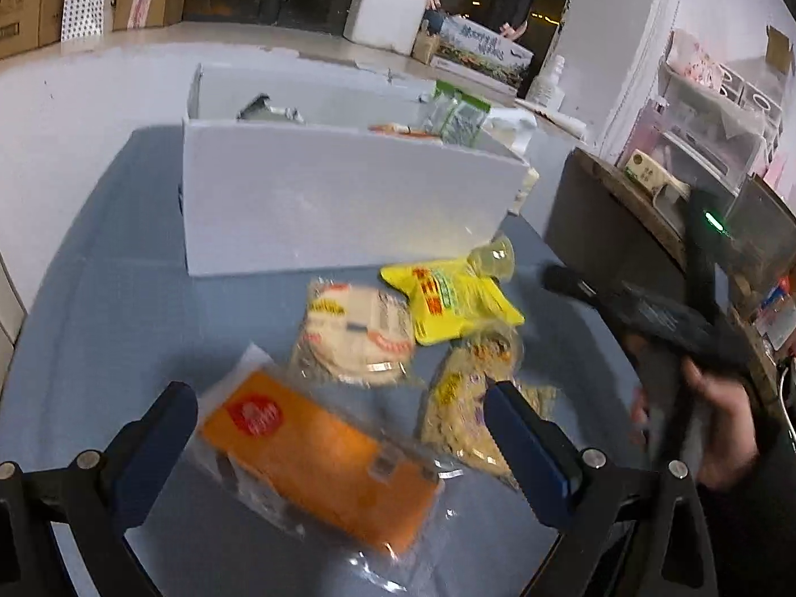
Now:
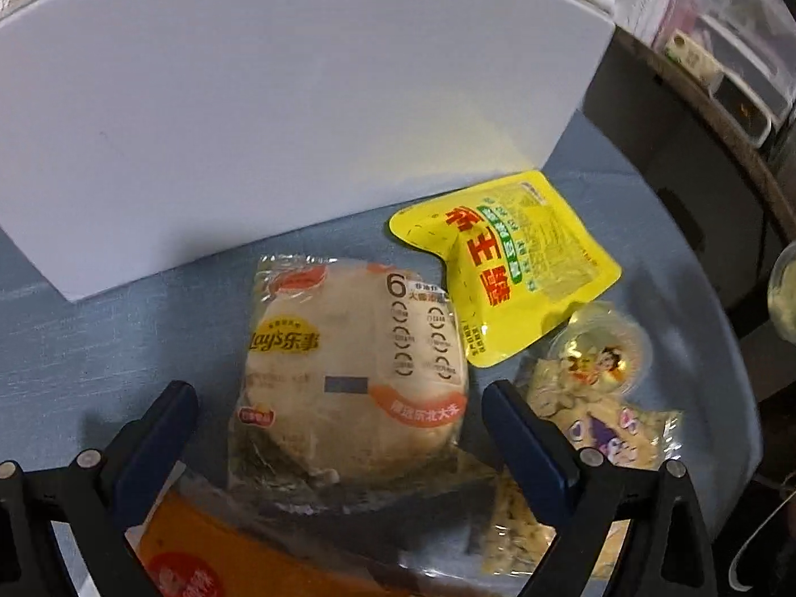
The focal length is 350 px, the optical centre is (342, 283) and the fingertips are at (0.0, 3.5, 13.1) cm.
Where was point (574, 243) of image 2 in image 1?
[491, 299]
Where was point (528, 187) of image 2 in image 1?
[466, 266]
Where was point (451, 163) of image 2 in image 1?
[419, 246]
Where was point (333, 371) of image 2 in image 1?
[351, 322]
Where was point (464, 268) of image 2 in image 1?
[417, 295]
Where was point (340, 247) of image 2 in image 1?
[354, 279]
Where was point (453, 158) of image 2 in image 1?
[420, 243]
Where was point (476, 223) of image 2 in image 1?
[427, 276]
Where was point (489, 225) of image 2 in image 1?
[434, 277]
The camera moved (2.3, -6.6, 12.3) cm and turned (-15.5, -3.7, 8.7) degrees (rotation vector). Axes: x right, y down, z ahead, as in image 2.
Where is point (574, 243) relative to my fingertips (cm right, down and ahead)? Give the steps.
Same point in image 1: (491, 299)
Lens distortion: too large to triangulate
Depth by eye ≈ 16.7 cm
Right of the camera ≈ 13.2 cm
Down from the camera ≈ -2.3 cm
Offset = (right, down, depth) - fingertips = (13.2, -2.3, 16.7) - (0.0, 3.5, 13.1) = (13.2, -5.8, 3.6) cm
Between the fingers? no
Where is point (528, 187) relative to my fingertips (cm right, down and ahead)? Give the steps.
Same point in image 1: (466, 266)
Lens distortion: too large to triangulate
Depth by eye ≈ 18.0 cm
Right of the camera ≈ 11.0 cm
Down from the camera ≈ -5.7 cm
Offset = (right, down, depth) - fingertips = (11.0, -5.7, 18.0) - (0.0, 3.5, 13.1) = (11.0, -9.2, 4.9) cm
Between the fingers? no
